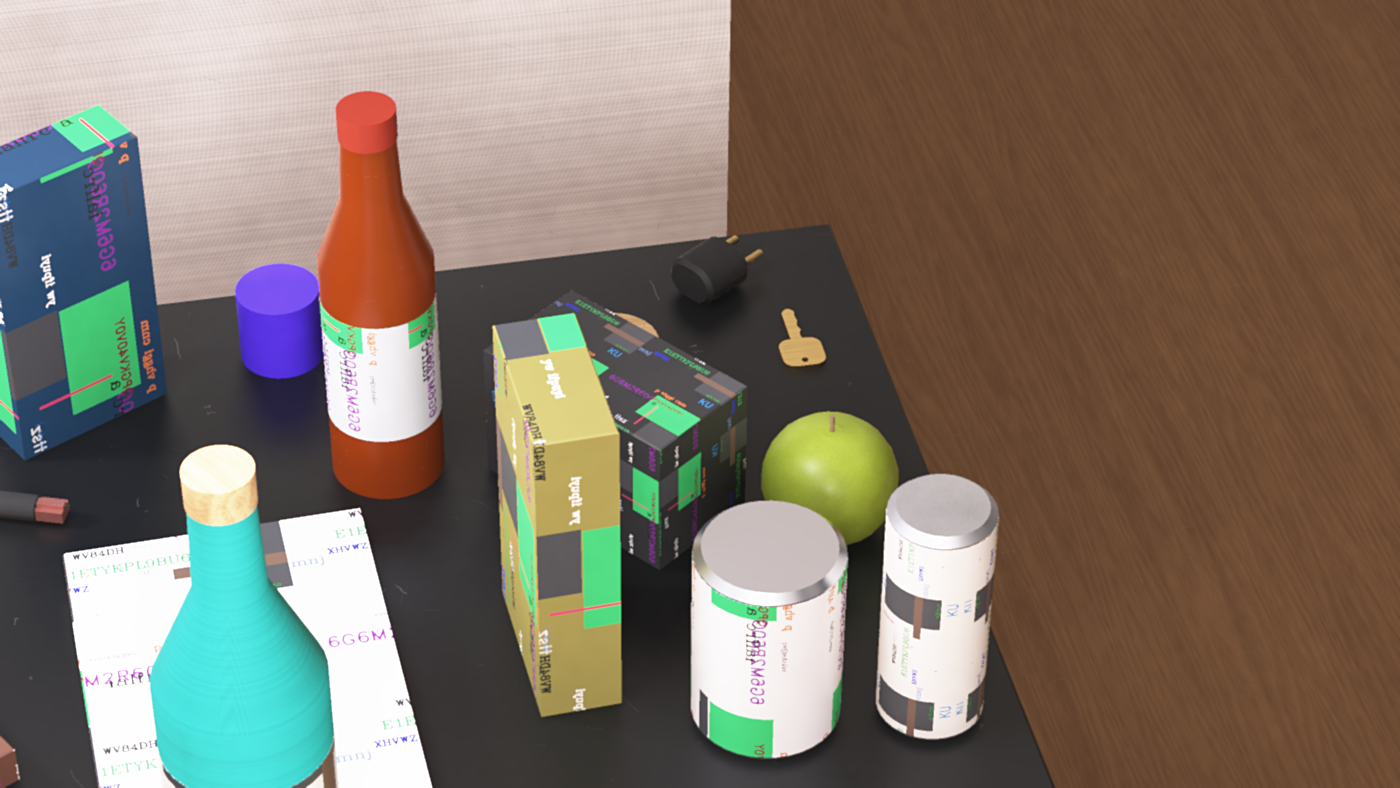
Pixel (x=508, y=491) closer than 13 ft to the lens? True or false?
True
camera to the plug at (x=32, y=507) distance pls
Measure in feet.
About 5.9 ft
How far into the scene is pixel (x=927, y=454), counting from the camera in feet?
About 10.3 ft
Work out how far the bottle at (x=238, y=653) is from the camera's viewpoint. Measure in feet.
About 4.7 ft
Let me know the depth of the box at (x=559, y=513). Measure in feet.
About 5.3 ft
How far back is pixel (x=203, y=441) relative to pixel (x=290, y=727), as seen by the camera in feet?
About 1.4 ft
